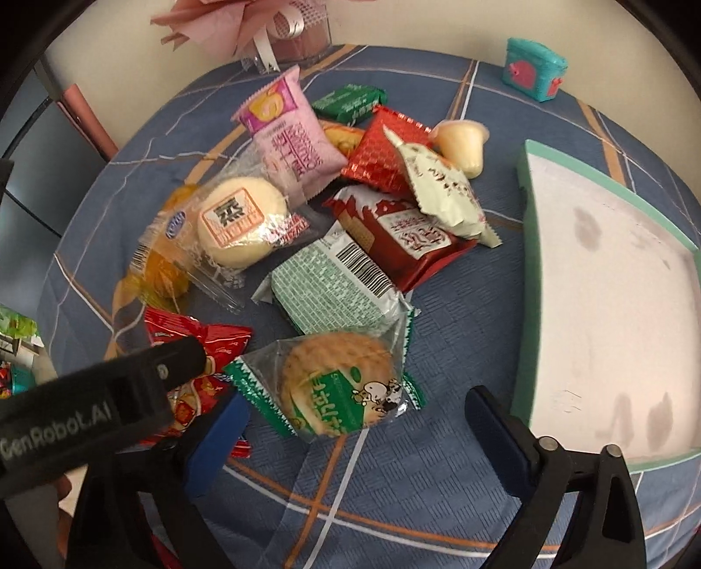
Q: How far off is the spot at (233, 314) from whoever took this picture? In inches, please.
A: 6.3 inches
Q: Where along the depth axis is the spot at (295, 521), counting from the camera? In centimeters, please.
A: 11.1 centimeters
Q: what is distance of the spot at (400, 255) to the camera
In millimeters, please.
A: 127 millimeters
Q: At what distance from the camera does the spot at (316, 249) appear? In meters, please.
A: 0.138 meters
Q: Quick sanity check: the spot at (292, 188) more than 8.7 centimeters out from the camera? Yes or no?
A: yes
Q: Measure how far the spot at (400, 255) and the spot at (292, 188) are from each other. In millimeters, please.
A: 80 millimeters
